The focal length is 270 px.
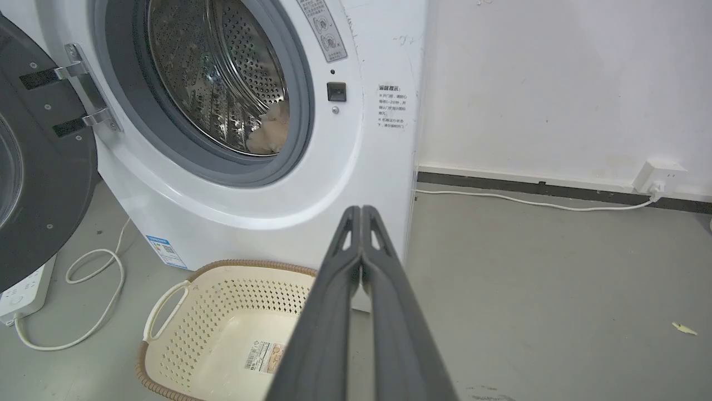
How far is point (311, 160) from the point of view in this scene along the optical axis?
0.391 metres

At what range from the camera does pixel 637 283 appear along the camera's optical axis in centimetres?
61.3

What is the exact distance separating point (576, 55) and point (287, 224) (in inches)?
30.57

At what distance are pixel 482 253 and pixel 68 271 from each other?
45.34 inches

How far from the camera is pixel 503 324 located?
568 mm

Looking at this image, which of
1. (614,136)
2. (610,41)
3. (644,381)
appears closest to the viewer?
(644,381)

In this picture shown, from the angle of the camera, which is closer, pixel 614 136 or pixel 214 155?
pixel 214 155

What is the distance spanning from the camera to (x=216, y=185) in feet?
1.579

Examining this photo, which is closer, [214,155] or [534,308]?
[214,155]

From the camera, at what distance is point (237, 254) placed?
1.853 feet

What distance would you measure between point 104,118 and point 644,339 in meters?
1.092

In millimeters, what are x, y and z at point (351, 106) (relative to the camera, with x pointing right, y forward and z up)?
(-3, 324, 108)

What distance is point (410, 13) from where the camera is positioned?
0.239 metres

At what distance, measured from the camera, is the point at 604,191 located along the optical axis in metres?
0.795

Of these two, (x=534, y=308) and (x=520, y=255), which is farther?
(x=520, y=255)

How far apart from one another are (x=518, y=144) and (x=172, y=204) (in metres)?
0.897

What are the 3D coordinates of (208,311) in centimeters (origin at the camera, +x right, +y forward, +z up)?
(-30.0, 55.2, -23.4)

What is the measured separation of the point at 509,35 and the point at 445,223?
50.8cm

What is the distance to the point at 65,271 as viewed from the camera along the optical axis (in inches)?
28.91

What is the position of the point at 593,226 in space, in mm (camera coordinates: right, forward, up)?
(687, 757, -85)

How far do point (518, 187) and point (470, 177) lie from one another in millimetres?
151

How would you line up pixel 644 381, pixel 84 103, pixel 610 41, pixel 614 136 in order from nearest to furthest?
pixel 84 103 < pixel 644 381 < pixel 610 41 < pixel 614 136

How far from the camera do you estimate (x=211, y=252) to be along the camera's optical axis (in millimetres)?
592
